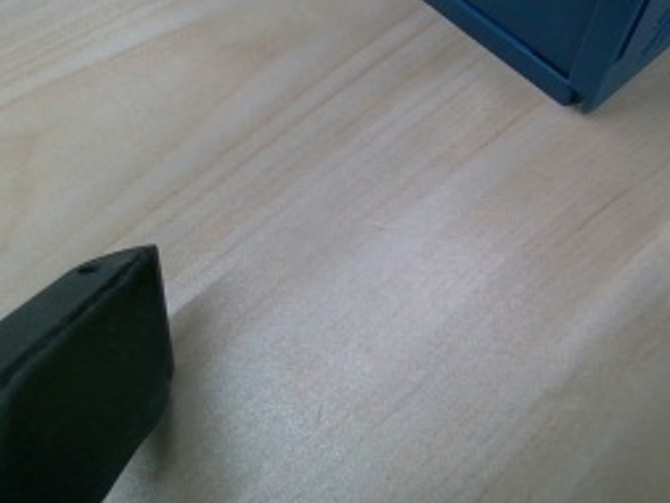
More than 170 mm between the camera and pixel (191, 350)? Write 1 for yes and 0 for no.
0
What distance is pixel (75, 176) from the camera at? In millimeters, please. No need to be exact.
120
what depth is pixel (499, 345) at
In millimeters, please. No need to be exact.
98
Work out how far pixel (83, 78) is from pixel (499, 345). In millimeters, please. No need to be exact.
106
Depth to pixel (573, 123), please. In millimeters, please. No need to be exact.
116
